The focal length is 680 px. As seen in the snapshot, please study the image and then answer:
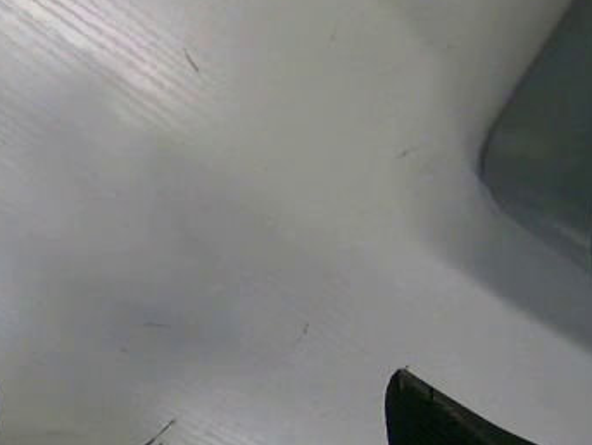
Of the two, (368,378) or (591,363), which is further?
(591,363)

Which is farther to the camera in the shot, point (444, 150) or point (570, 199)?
point (444, 150)

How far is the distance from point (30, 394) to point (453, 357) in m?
0.228

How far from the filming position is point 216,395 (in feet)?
1.140

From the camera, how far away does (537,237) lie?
1.201 feet

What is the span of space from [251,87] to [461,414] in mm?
233

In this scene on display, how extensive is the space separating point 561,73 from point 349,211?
11.0 centimetres

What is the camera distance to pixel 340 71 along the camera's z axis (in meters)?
0.333

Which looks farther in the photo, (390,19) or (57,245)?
(390,19)

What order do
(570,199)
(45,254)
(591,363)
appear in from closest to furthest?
1. (570,199)
2. (45,254)
3. (591,363)

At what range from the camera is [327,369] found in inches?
14.27

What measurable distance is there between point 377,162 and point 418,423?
234 millimetres

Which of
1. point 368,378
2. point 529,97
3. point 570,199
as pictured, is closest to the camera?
point 570,199

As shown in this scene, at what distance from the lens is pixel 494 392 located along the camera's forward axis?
15.54 inches

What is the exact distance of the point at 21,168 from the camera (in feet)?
0.982

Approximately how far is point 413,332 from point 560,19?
0.549ft

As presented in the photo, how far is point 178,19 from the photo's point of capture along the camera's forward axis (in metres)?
0.308

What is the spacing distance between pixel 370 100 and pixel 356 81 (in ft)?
0.038

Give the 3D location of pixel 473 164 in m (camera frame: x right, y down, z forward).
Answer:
(0.089, -0.028, 0.362)

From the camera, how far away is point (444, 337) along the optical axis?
0.378 m

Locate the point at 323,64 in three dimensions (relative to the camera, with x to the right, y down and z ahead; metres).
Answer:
(0.012, -0.073, 0.330)

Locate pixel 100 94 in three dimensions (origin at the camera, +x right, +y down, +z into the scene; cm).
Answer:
(-8.7, -5.7, 30.3)

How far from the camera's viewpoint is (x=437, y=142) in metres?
0.354
